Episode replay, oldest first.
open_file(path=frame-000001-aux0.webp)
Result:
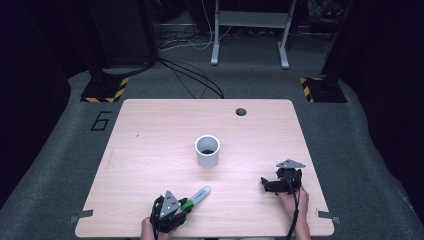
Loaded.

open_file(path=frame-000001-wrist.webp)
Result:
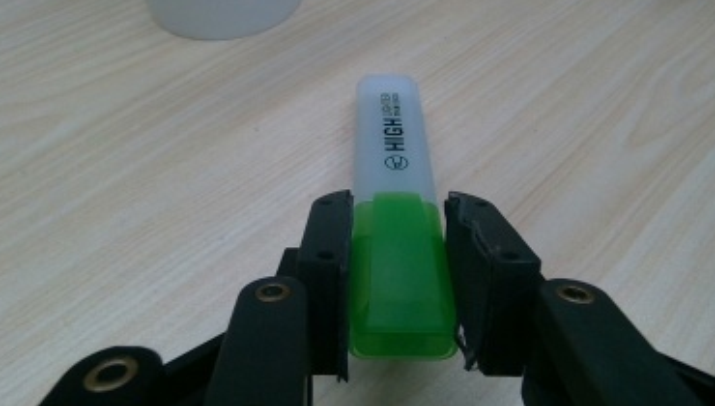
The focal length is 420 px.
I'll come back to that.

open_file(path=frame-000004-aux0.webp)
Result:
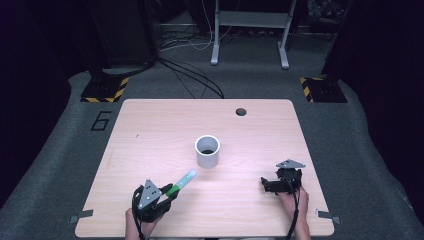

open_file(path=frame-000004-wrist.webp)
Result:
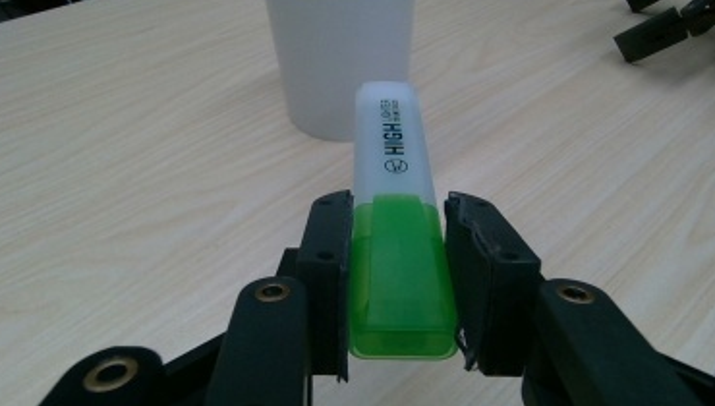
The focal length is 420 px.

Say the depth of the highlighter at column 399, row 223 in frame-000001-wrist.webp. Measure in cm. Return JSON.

{"result_cm": 10}

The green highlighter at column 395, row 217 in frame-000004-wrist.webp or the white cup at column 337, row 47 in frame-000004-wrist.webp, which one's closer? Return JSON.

{"result": "green highlighter"}

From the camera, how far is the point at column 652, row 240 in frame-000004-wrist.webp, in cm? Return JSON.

{"result_cm": 21}

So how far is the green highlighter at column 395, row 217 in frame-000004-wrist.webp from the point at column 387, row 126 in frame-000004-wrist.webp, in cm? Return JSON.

{"result_cm": 7}

